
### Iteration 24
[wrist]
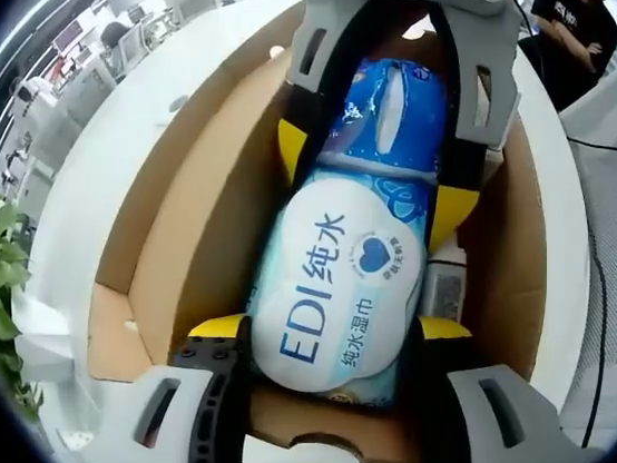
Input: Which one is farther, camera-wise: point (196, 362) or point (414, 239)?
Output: point (414, 239)
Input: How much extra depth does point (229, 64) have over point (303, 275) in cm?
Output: 11.5
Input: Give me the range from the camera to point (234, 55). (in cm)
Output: 21.3

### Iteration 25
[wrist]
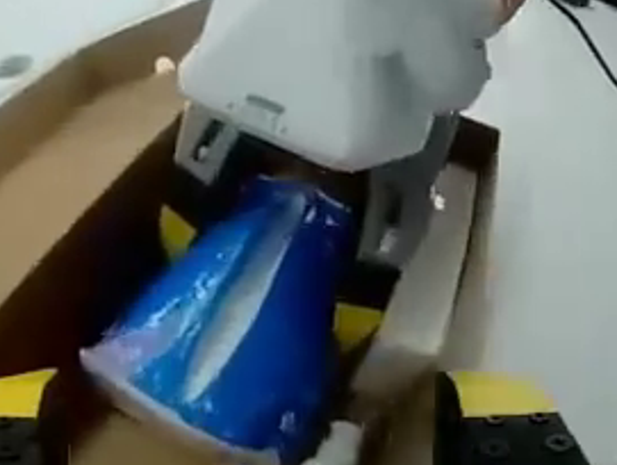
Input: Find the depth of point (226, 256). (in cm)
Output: 19.4
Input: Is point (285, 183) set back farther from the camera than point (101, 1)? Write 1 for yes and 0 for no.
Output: 0

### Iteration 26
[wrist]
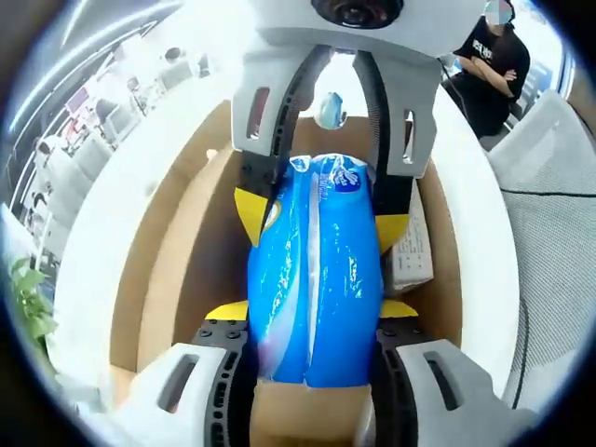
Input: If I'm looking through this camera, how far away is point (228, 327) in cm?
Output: 7.4
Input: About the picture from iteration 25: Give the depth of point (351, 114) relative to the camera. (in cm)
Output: 10.7

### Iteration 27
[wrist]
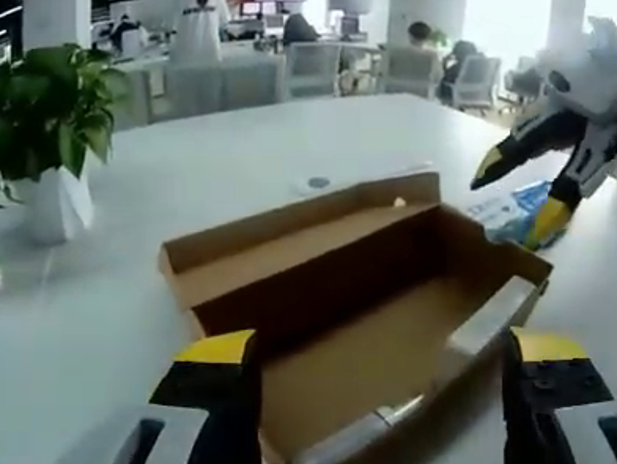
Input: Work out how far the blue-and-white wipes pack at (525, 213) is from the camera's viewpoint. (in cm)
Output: 37.4
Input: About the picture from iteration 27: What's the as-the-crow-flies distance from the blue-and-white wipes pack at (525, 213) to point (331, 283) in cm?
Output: 27.8
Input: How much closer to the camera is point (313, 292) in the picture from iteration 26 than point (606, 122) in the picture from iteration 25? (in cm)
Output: 33.7

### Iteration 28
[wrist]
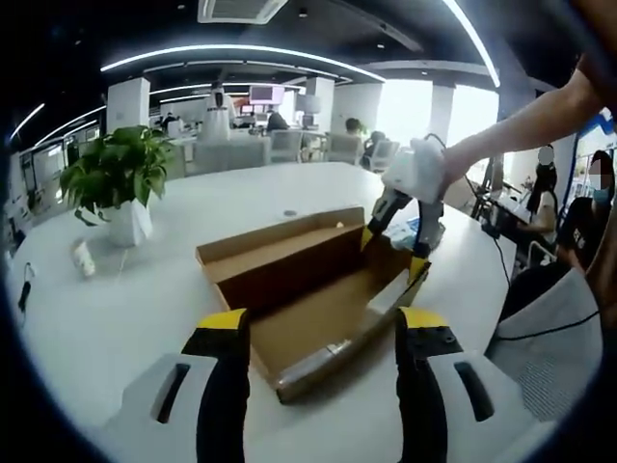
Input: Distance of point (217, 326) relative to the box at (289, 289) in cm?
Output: 24.0
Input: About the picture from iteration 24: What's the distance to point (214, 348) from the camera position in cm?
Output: 7.7
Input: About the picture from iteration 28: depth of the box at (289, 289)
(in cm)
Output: 31.5
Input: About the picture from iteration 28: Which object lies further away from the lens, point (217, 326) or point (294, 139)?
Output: point (294, 139)
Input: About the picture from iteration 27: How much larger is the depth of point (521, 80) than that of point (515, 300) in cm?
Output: 306.5
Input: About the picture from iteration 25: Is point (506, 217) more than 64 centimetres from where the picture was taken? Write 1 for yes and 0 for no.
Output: 0
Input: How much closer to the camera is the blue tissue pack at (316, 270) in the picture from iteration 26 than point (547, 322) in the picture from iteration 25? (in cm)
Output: 18.8
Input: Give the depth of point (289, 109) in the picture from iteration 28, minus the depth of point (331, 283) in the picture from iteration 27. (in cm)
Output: 369.8
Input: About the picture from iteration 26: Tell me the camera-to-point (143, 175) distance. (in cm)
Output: 32.4
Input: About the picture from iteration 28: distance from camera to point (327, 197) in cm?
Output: 74.8
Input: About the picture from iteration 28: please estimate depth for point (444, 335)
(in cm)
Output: 6.8
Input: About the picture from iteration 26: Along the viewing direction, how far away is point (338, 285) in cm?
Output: 8.1
